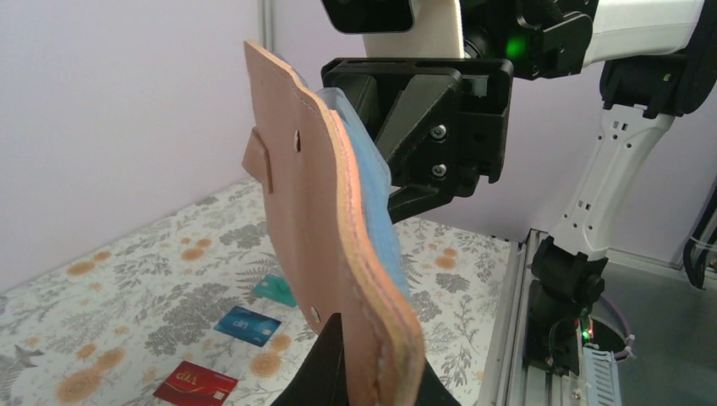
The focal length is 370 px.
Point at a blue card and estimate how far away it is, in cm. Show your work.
Position in the image: (245, 325)
Edges: (242, 339), (252, 311)
Apparent span = sqrt((252 - 242)^2 + (339 - 311)^2) = 30 px
Physical span: about 4.6 cm
Depth = focal length * physical span / apparent span = 370 * 4.6 / 30 = 56.7 cm
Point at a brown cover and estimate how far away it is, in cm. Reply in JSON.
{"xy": [384, 336], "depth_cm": 5.7}
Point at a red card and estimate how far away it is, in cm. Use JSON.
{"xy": [195, 386], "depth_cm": 44.8}
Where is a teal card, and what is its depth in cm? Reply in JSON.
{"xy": [272, 289], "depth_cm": 61.7}
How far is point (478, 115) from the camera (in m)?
0.177
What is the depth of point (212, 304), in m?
0.578
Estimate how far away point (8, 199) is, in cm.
54.9
